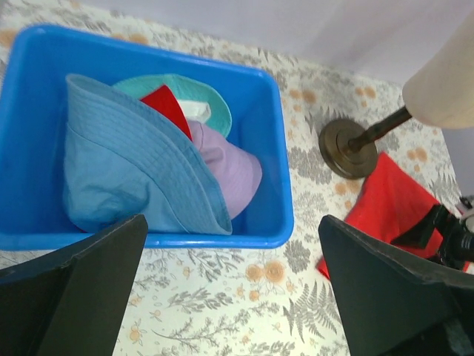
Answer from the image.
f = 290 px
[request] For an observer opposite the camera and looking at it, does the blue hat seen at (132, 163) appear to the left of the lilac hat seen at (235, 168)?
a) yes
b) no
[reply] b)
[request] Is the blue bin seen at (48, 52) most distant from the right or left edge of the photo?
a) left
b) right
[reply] b)
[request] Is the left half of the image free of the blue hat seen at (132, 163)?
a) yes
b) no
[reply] b)
